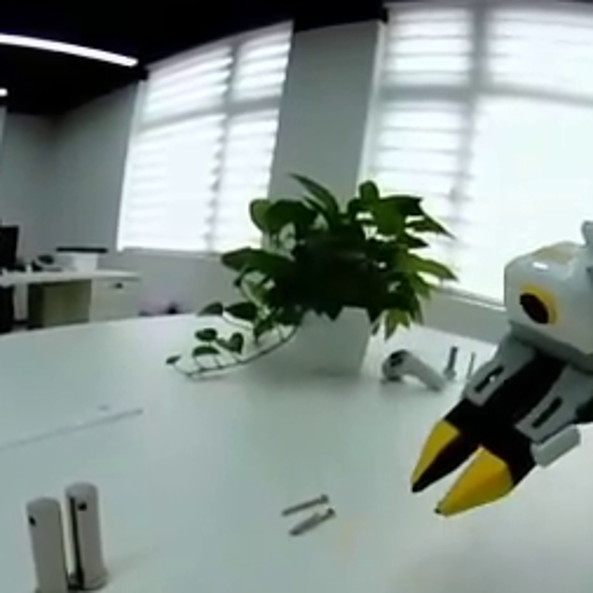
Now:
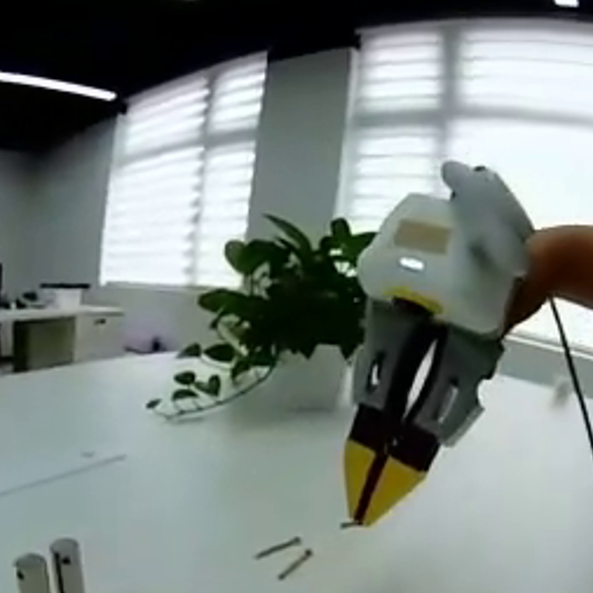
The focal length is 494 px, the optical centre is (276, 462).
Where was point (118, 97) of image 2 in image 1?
[139, 63]
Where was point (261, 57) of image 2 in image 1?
[286, 27]
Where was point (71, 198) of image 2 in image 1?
[90, 162]
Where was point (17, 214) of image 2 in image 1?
[34, 177]
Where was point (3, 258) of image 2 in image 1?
[19, 221]
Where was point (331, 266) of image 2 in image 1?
[359, 228]
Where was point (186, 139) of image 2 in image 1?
[208, 106]
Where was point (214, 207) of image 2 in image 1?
[235, 174]
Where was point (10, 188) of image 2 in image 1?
[28, 152]
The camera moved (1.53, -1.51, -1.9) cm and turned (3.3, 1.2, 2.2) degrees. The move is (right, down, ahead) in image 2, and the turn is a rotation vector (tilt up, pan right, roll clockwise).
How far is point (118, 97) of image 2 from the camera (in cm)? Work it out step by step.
Match in image 1: (139, 63)
Lens distortion: too large to triangulate
Depth by eye ≈ 322.7 cm
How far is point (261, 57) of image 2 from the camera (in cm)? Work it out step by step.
Match in image 1: (286, 27)
Lens distortion: too large to triangulate
Depth by eye ≈ 252.1 cm
